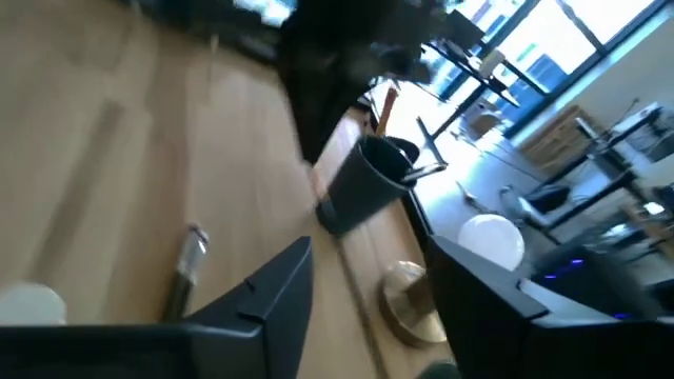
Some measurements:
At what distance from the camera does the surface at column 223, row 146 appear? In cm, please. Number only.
39
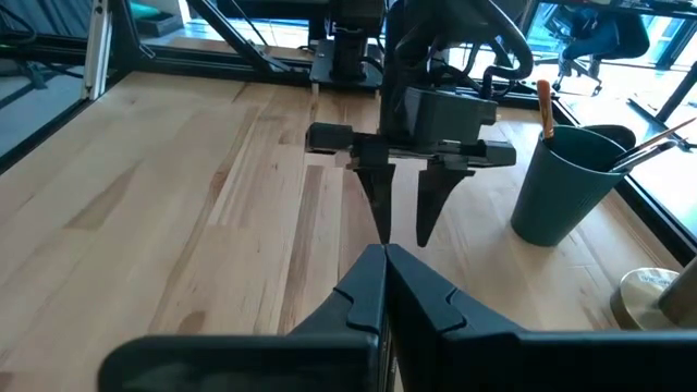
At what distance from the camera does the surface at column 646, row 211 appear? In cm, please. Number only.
42
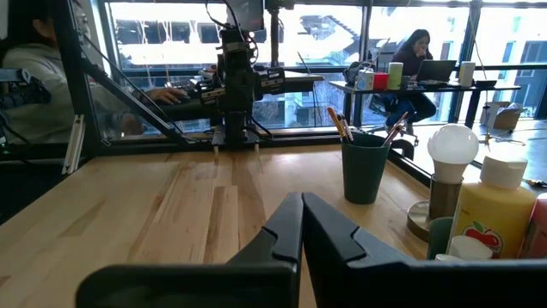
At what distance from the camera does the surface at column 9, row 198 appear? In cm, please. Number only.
51
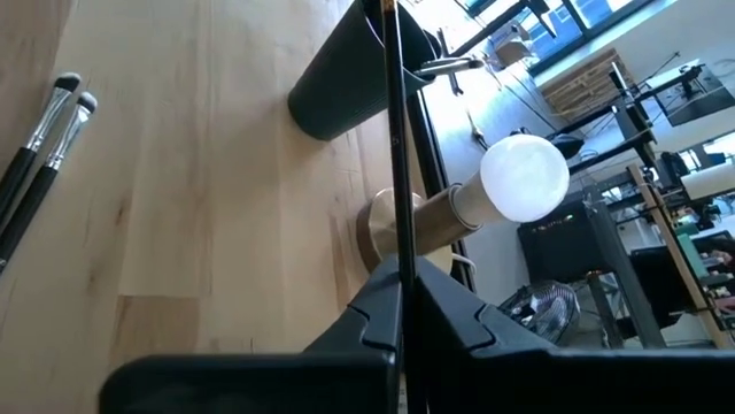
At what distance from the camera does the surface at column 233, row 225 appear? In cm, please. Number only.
23
